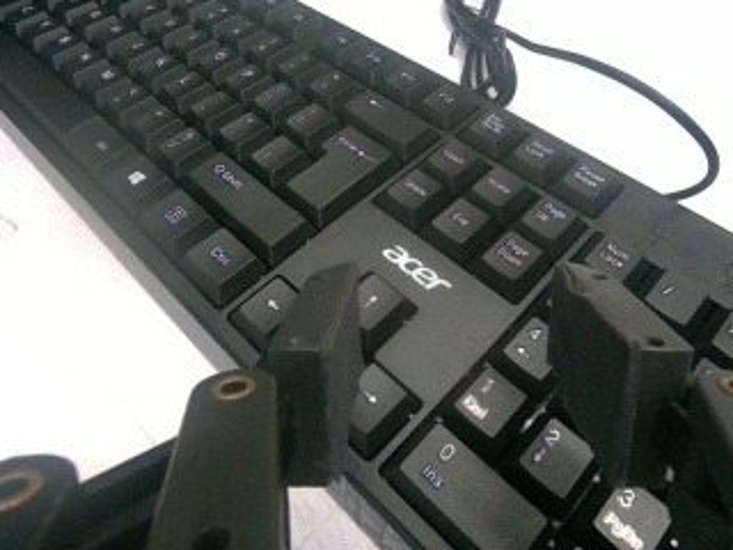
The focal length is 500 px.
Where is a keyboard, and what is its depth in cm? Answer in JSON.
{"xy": [271, 152], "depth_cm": 16.7}
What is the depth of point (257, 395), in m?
0.07
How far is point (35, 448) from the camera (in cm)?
13.2
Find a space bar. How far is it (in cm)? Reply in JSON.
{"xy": [49, 101], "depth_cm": 19.0}
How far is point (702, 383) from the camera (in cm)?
6.6
